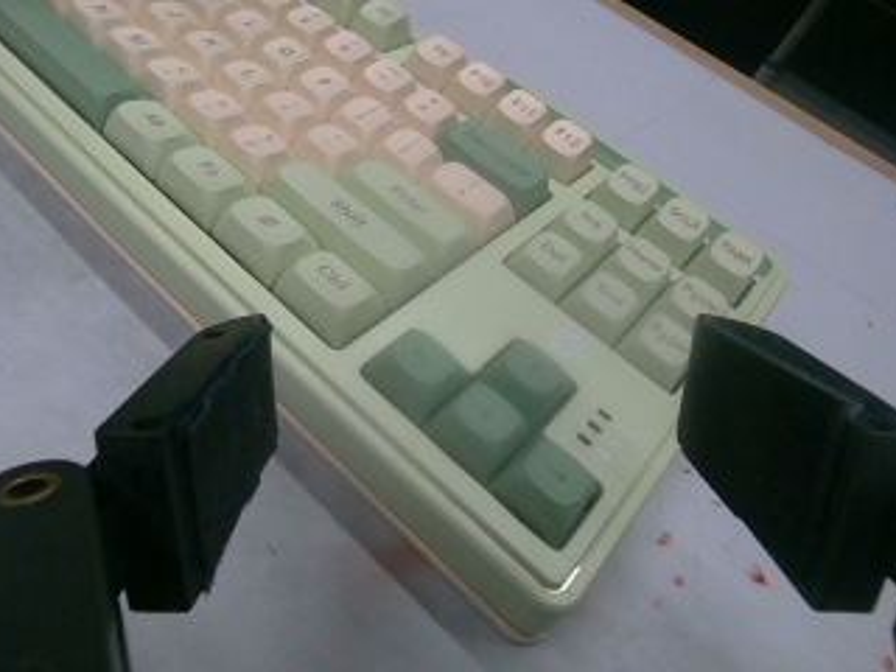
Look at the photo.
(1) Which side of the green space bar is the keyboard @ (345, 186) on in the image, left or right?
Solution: right
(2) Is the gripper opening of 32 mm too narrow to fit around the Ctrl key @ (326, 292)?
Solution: no
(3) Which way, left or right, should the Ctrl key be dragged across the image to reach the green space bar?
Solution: left
